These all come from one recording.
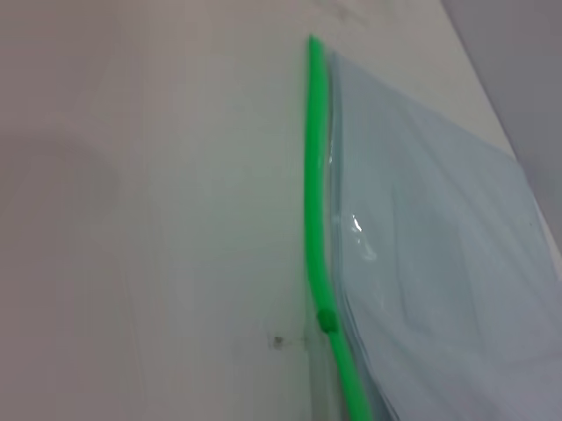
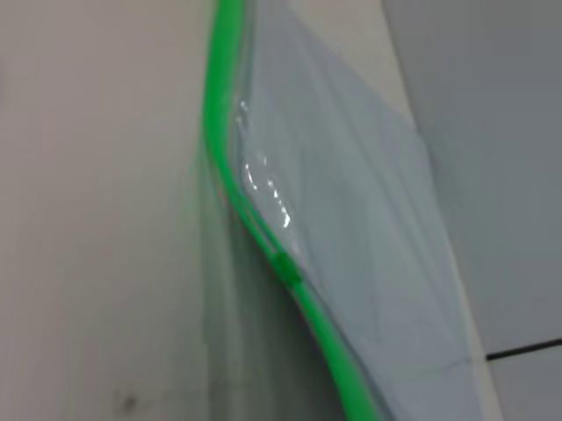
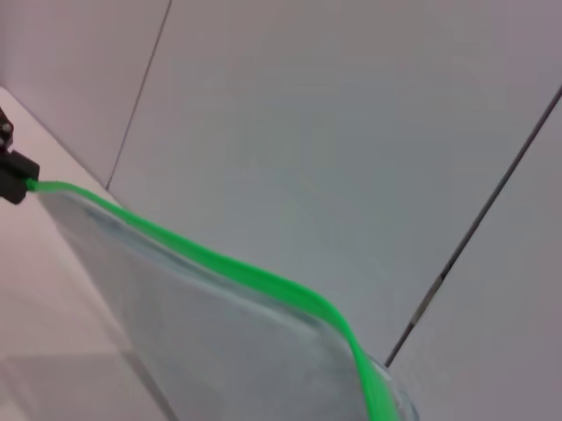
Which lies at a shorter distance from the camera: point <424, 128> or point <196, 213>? It's point <424, 128>.
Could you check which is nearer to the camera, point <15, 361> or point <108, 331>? Closer: point <15, 361>
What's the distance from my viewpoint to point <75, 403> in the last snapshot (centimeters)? Point <75, 403> in the last snapshot sits about 37.1 centimetres away.
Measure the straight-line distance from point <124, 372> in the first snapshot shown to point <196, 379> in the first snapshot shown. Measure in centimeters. 2.8 centimetres or so.
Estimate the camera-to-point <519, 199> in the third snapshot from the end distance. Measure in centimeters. That's 44.0 centimetres.
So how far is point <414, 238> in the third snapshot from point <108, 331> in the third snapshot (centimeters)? roughly 26.1 centimetres
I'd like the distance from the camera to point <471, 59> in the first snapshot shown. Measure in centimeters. Roughly 53.2 centimetres.
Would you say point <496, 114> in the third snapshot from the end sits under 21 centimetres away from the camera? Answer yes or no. No.
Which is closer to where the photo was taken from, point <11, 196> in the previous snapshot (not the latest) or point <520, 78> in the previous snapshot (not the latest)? Point <11, 196> in the previous snapshot (not the latest), by the look of it.
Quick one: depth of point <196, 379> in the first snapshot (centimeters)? 20.5 centimetres from the camera.
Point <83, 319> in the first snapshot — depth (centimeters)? Depth: 19.1 centimetres.
